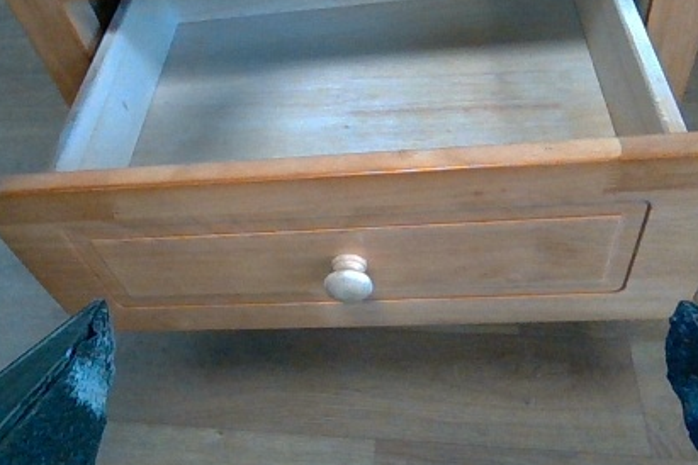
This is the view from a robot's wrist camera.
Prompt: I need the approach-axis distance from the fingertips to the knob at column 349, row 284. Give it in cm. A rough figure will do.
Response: about 19 centimeters

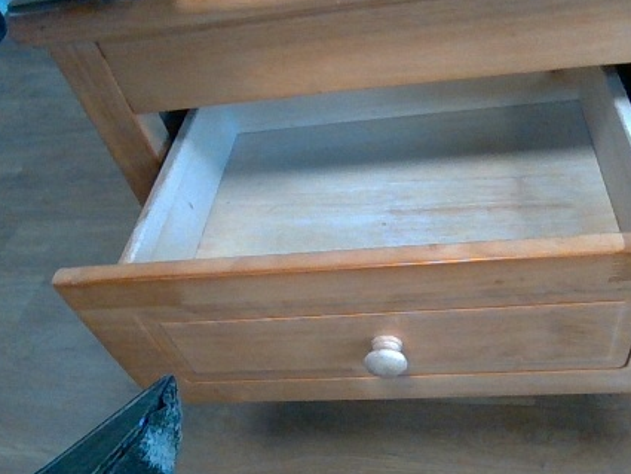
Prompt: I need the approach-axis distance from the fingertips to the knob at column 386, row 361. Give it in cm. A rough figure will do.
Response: about 19 centimeters

